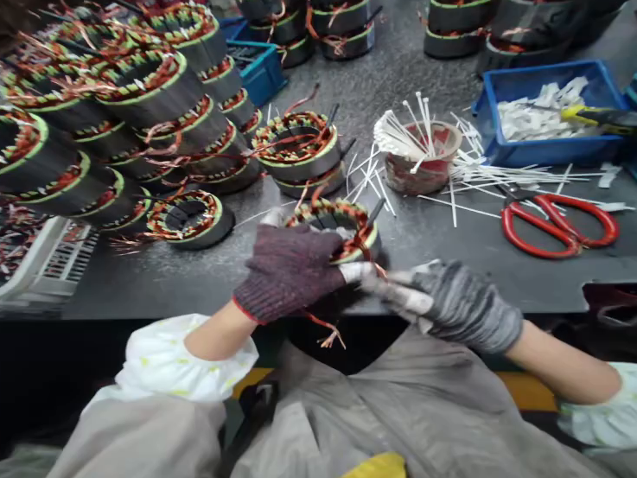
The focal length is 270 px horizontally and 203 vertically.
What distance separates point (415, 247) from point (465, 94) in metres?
0.399

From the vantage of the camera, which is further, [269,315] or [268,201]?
[268,201]

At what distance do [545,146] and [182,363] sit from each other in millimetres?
536

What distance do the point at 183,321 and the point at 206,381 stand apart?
0.095m

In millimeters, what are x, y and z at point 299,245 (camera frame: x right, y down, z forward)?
(-17, 8, 246)

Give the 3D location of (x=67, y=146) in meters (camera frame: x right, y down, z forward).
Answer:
(-0.310, -0.151, 0.331)

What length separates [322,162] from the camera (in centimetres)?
37.9

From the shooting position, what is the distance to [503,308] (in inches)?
10.62

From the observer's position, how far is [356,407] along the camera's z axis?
31.0 centimetres

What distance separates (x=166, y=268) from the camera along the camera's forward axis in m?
0.428

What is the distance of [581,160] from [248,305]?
0.495 m

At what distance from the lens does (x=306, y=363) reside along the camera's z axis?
1.567ft

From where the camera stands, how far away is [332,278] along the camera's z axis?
0.262 metres

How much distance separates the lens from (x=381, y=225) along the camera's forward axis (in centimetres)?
39.9

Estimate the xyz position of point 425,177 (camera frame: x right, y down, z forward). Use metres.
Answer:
(0.142, -0.108, 0.373)

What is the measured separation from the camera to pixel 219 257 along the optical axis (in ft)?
1.379

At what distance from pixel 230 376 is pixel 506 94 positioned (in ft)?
2.187

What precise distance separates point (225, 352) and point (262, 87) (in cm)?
64.5

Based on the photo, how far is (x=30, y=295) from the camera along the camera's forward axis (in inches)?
19.31
